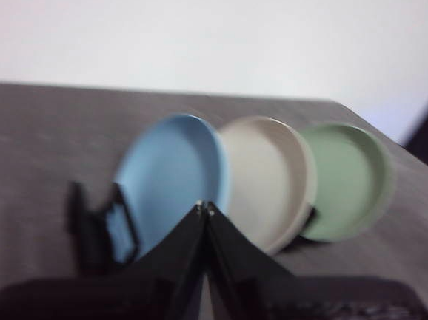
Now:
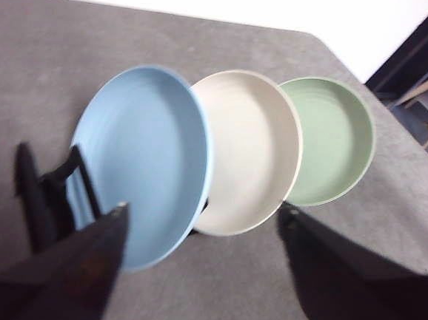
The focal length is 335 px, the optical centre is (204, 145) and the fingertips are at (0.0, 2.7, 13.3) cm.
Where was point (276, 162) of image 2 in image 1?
[293, 190]
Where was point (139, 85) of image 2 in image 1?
[169, 132]
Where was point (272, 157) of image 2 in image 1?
[289, 186]
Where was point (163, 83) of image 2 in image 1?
[188, 127]
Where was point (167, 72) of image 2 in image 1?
[191, 116]
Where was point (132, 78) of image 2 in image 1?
[162, 127]
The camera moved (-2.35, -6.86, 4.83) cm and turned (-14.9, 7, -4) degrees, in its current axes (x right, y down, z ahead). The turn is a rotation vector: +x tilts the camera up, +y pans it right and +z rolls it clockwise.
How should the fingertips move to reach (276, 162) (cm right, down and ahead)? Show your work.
In image 1: (293, 190)
Lens distortion: small
With the camera's turn undone = (293, 190) rotated by (14.9, -7, 4) degrees = (250, 107)
Disparity in y = 107 − 162 = -55 px
Pixels from centre = 107 − 145 = -38 px
Depth = (focal length × move down − pixels from centre × move ahead) / disparity = (335 × (-6.86) − (-38) × 4.83) / (-55) = (-2298.1 − (-183.54)) / (-55) = -2114.56 / (-55) = 38.4 cm
Right of the camera = (x − centre x) × depth / focal length = (276 − 204) × 38.4 / 335 = 8.3 cm
Down from the camera = (y − centre y) × depth / focal length = (162 − 145) × 38.4 / 335 = 1.9 cm
Offset = (right, down, depth) − fingertips = (8.3, 1.9, 38.4) − (0.0, 2.7, 13.3) = (8.3, -0.8, 25.1) cm
Between the fingers? no
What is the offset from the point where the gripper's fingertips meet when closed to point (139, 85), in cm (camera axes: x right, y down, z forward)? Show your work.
In image 1: (169, 132)
Lens distortion: small
With the camera's turn undone = (169, 132) rotated by (14.9, -7, 4) degrees = (128, 36)
Disparity in y = 36 − 85 = -49 px
Pixels from centre = 36 − 145 = -109 px
Depth = (focal length × move down − pixels from centre × move ahead) / disparity = (335 × (-6.86) − (-109) × 4.83) / (-49) = (-2298.1 − (-526.47)) / (-49) = -1771.63 / (-49) = 36.2 cm
Right of the camera = (x − centre x) × depth / focal length = (139 − 204) × 36.2 / 335 = -7.0 cm
Down from the camera = (y − centre y) × depth / focal length = (85 − 145) × 36.2 / 335 = -6.5 cm
Offset = (right, down, depth) − fingertips = (-7.0, -6.5, 36.2) − (0.0, 2.7, 13.3) = (-7.0, -9.2, 22.9) cm
Between the fingers? no
